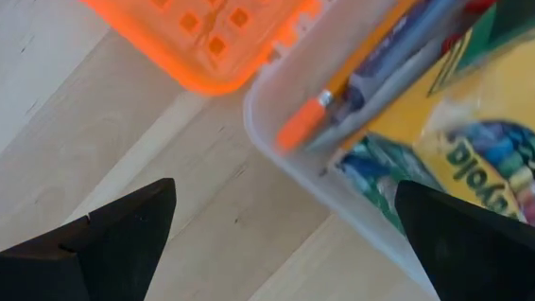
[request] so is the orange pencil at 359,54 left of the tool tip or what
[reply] No
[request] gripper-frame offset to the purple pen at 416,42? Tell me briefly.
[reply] I'd say 5.4 cm to the right, 5.2 cm up and 3.3 cm forward.
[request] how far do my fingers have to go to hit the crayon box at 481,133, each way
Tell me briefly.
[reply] 6.2 cm to the right, 2.5 cm up and 0.3 cm back in the hand's frame.
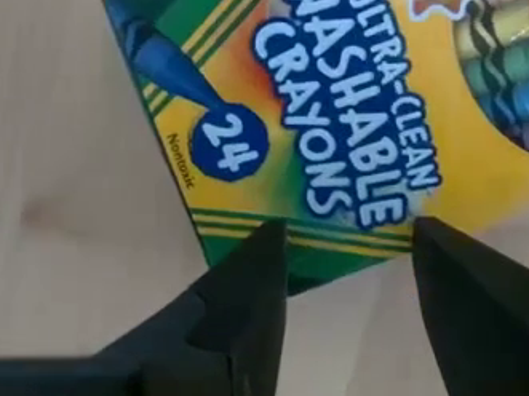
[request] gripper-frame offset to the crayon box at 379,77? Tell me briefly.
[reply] I'd say 0.6 cm to the right, 3.3 cm up and 1.3 cm forward.
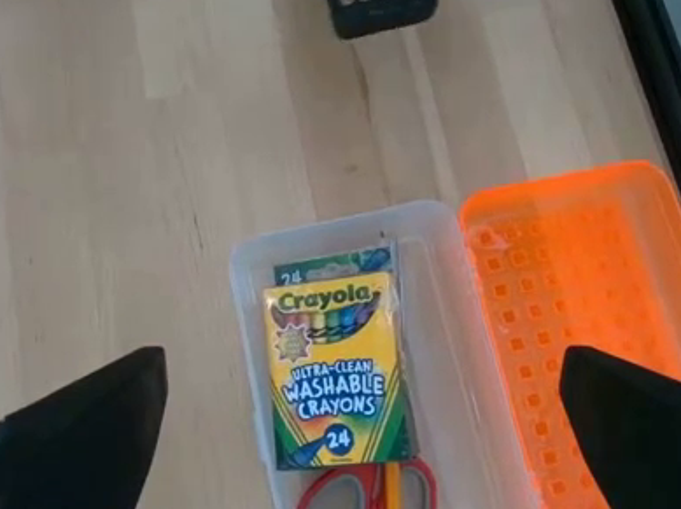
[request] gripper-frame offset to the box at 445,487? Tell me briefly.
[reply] I'd say 6.7 cm to the right, 17.1 cm down and 16.4 cm forward.
